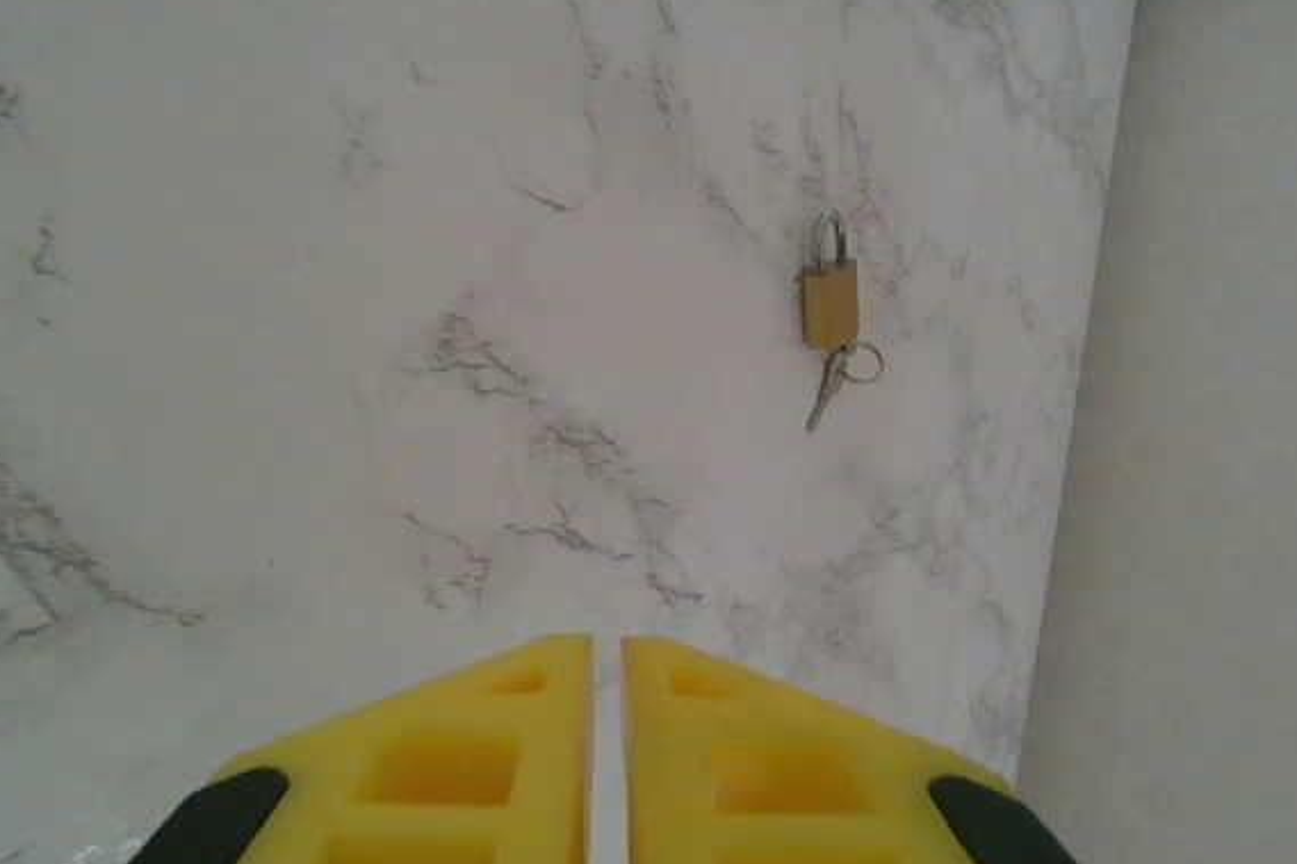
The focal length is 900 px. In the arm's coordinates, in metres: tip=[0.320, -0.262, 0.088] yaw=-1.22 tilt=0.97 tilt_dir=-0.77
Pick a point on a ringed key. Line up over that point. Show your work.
Ringed key: pixel (826, 397)
Where the gripper would land: (227, 544)
Offset right in the picture ≈ 0.213 m
Offset up in the picture ≈ 0.002 m
Picture right, in the arm's axes = (cos(yaw), sin(yaw)) = (cos(-1.22), sin(-1.22)) = (0.344, -0.939)
Picture up, in the arm's axes = (-sin(yaw), cos(yaw)) = (0.939, 0.344)
Move = offset right * picture right + offset up * picture up = 0.213 * (0.344, -0.939) + 0.002 * (0.939, 0.344) = (0.075, -0.199) m
New position = tip + move = (0.320, -0.262) + (0.075, -0.199) = (0.395, -0.461) m
Length of the move = sqrt(0.075^2 + (-0.199)^2) = 0.213 m
Lined up already (within 0.02 m)? 0.213 >= 0.02, so no
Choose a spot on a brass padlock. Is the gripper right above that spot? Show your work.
Brass padlock: pixel (830, 302)
Where the gripper would land: (227, 544)
Offset right in the picture ≈ 0.197 m
Offset up in the picture ≈ 0.034 m
Picture right, in the arm's axes = (cos(yaw), sin(yaw)) = (cos(-1.22), sin(-1.22)) = (0.344, -0.939)
Picture up, in the arm's axes = (-sin(yaw), cos(yaw)) = (0.939, 0.344)
Move = offset right * picture right + offset up * picture up = 0.197 * (0.344, -0.939) + 0.034 * (0.939, 0.344) = (0.100, -0.173) m
New position = tip + move = (0.320, -0.262) + (0.100, -0.173) = (0.420, -0.435) m
Length of the move = sqrt(0.100^2 + (-0.173)^2) = 0.200 m
Lined up (within 0.02 m)? 0.200 >= 0.02, so no
